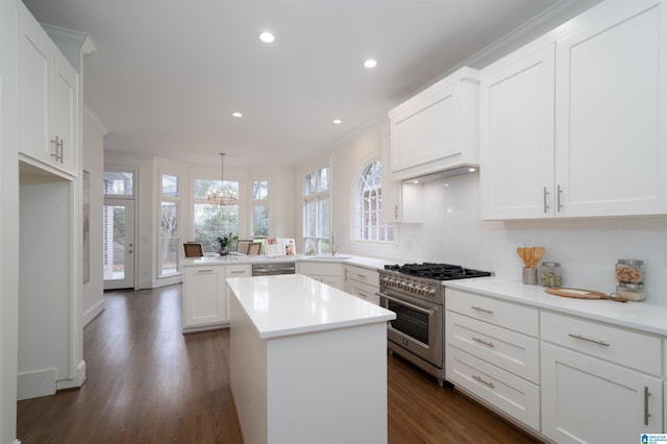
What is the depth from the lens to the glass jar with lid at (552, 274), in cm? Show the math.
Opposite edges: (551, 261), (551, 287)
True size across the line of sight ≈ 18.7 cm
Size in the image = 287 − 261 = 26 px
Focal length ≈ 320 px
Depth = focal length × true size ÷ size in the image = 320 × 18.7 ÷ 26 = 230.2 cm
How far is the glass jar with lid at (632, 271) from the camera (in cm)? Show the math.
Opposite edges: (615, 271), (645, 271)
True size across the line of sight ≈ 16.9 cm
Size in the image = 645 − 615 = 30 px
Depth = focal length × true size ÷ size in the image = 320 × 16.9 ÷ 30 = 180.3 cm
